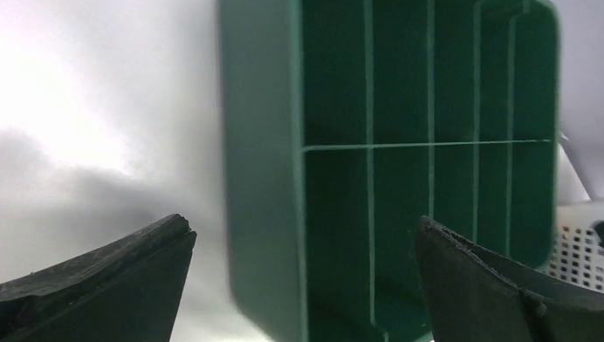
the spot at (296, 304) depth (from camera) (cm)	16
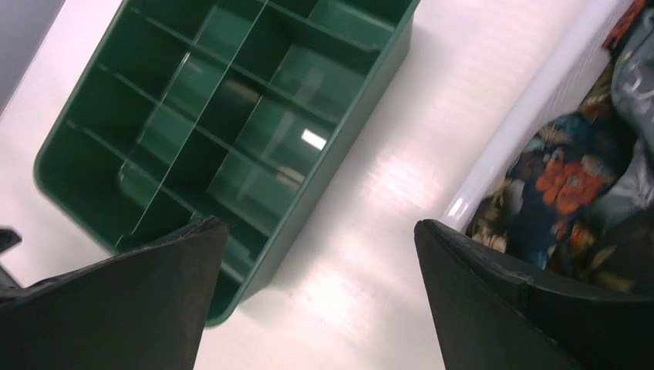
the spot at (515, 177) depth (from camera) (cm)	19
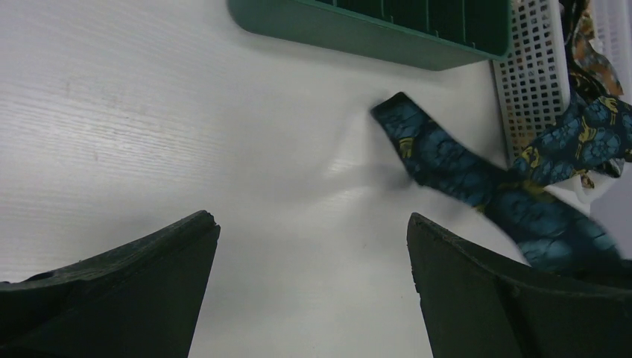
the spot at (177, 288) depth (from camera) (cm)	11
